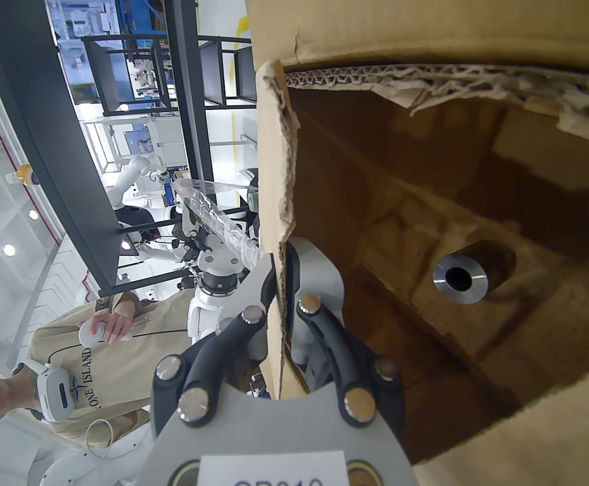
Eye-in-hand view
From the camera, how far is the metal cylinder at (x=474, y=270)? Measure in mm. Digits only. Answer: 149
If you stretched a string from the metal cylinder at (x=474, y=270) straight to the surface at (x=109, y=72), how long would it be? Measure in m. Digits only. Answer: 1.872
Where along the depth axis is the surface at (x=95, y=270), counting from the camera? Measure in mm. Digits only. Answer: 561
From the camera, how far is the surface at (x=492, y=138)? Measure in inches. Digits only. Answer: 6.0
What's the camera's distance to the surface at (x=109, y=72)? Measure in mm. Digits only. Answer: 1190
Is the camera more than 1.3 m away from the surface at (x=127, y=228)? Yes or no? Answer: No.
